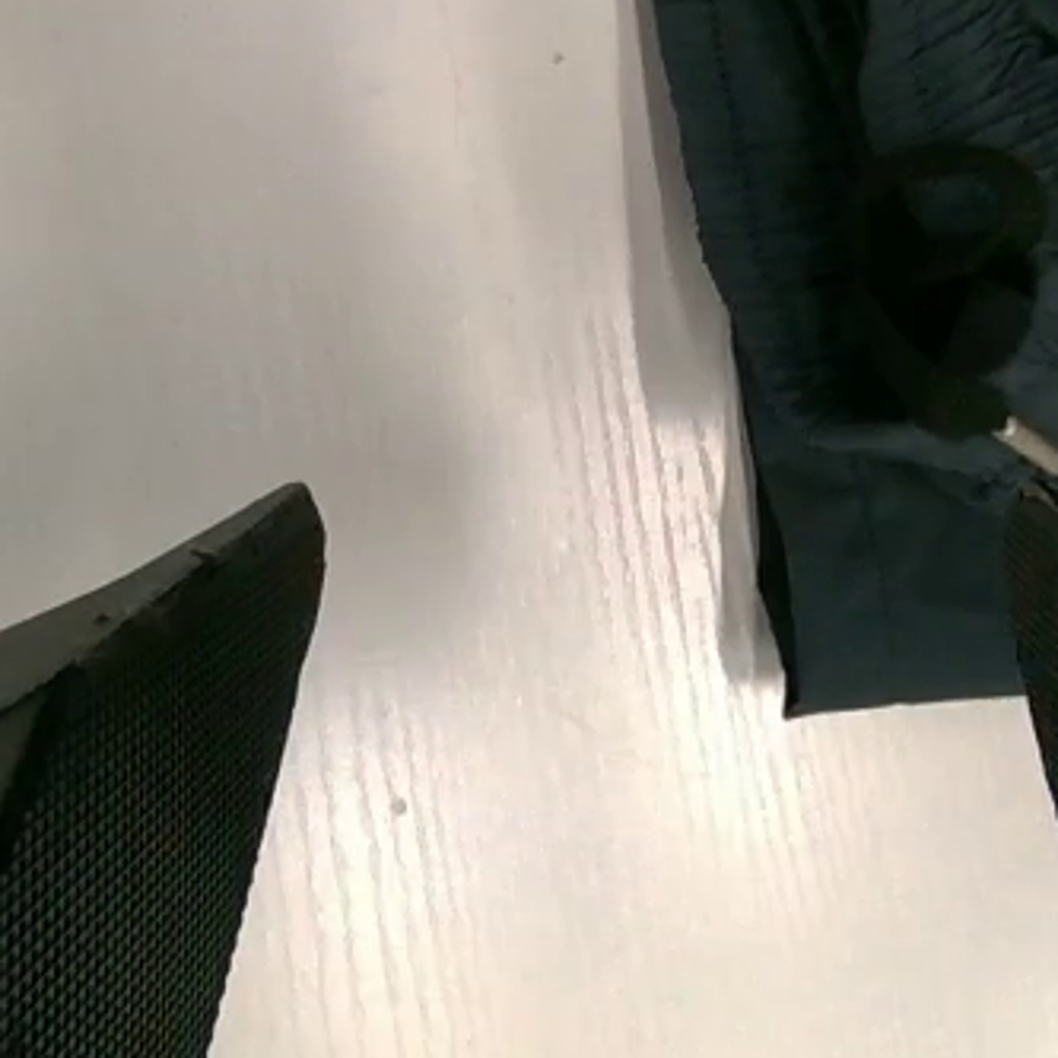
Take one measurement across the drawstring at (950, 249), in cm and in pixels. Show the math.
True span ≈ 5.2 cm
Opposite edges: (943, 144), (964, 435)
Apparent span = √((964 - 943)² + (435 - 144)²) = 292 px
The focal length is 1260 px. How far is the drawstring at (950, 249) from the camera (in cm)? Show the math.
Depth = focal length · true span / apparent span = 1260 · 5.2 / 292 = 22.4 cm
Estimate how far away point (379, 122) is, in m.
0.226
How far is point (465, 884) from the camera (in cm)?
23.1
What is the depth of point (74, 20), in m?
0.208
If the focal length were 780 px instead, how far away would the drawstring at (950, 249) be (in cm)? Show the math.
Depth = focal length · true span / apparent span = 780 · 5.2 / 292 = 13.9 cm
